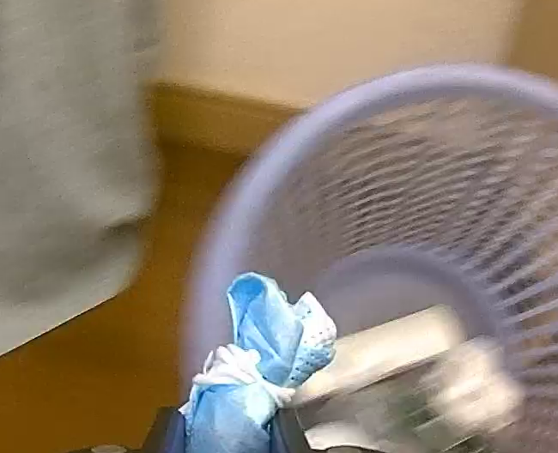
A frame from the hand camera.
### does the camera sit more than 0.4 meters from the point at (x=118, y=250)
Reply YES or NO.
YES

